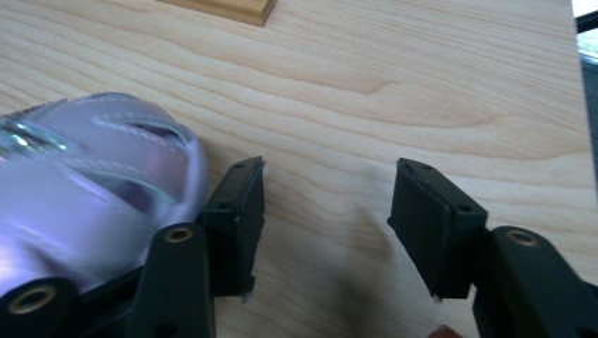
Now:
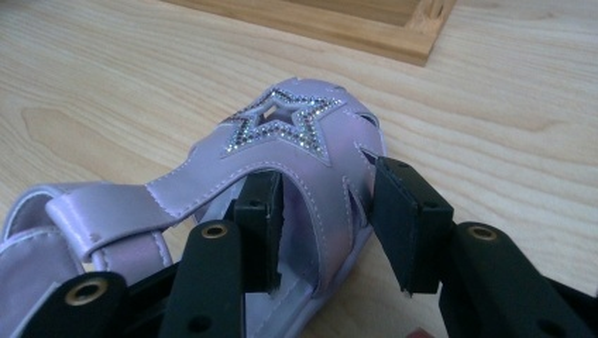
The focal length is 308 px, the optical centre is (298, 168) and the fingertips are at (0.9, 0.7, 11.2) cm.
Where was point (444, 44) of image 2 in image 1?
[287, 0]
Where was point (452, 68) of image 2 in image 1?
[292, 27]
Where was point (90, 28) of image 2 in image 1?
out of view
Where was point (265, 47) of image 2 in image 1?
[73, 7]
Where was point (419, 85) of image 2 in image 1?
[255, 48]
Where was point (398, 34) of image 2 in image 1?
out of view
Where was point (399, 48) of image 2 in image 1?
[233, 6]
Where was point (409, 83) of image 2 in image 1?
[244, 47]
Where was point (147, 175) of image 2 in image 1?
out of view
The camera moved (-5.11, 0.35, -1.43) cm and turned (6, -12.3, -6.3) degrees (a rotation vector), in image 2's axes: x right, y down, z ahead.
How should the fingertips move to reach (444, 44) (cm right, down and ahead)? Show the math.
In image 1: (287, 0)
Lens distortion: small
Without the rotation = (287, 0) rotated by (-6, 12.3, 6.3) degrees = (369, 40)
Disparity in x = 369 - 444 = -75 px
Pixels from centre = 369 - 298 = 71 px
Depth = (focal length × move right - pixels from centre × move ahead) / disparity = (308 × (-5.11) - 71 × (-1.43)) / (-75) = (-1573.88 - (-101.53)) / (-75) = -1472.35 / (-75) = 19.6 cm
Right of the camera ≈ 9.4 cm
Down from the camera ≈ -8.0 cm
Offset = (right, down, depth) - fingertips = (9.4, -8.0, 19.6) - (0.9, 0.7, 11.2) = (8.5, -8.7, 8.4) cm
Is that point where the fingertips would close? no
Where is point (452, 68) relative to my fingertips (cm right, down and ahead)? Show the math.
In image 1: (292, 27)
Lens distortion: small
Without the rotation = (292, 27) rotated by (-6, 12.3, 6.3) degrees = (371, 65)
Disparity in x = 371 - 452 = -81 px
Pixels from centre = 371 - 298 = 73 px
Depth = (focal length × move right - pixels from centre × move ahead) / disparity = (308 × (-5.11) - 73 × (-1.43)) / (-81) = (-1573.88 - (-104.39)) / (-81) = -1469.49 / (-81) = 18.1 cm
Right of the camera = (x - centre x) × depth / focal length = (452 - 298) × 18.1 / 308 = 9.1 cm
Down from the camera = (y - centre y) × depth / focal length = (68 - 168) × 18.1 / 308 = -5.9 cm
Offset = (right, down, depth) - fingertips = (9.1, -5.9, 18.1) - (0.9, 0.7, 11.2) = (8.2, -6.6, 6.9) cm
Is that point where the fingertips would close? no
